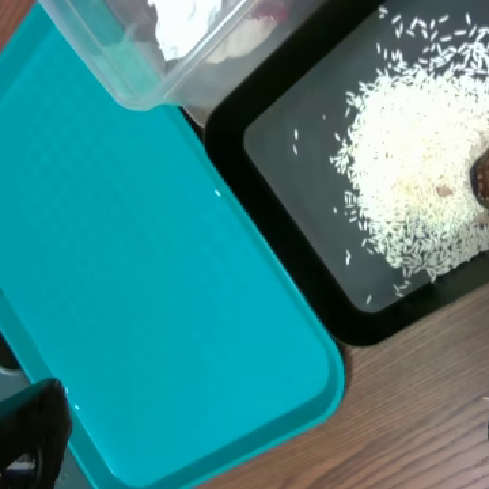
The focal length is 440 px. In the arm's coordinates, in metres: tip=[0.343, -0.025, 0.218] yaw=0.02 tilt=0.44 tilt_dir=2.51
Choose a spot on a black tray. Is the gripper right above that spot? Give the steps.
Black tray: at (360, 326)
Going straight down, the gripper lands at: (393, 244)
Error right in the image ≈ -0.019 m
Error up in the image ≈ -0.060 m
Image right, in the arm's axes = (cos(yaw), sin(yaw)) = (cos(0.02), sin(0.02)) = (1.000, 0.020)
Image up, in the arm's axes = (-sin(yaw), cos(yaw)) = (-0.020, 1.000)
Move = error right · image right + error up · image up = -0.019 · (1.000, 0.020) + (-0.060) · (-0.020, 1.000) = (-0.018, -0.060) m
Target = tip + move = (0.343, -0.025) + (-0.018, -0.060) = (0.325, -0.085) m
Length of the move = √((-0.018)² + (-0.060)²) = 0.063 m
Lined up (within 0.02 m)? 0.063 ≥ 0.02, so no
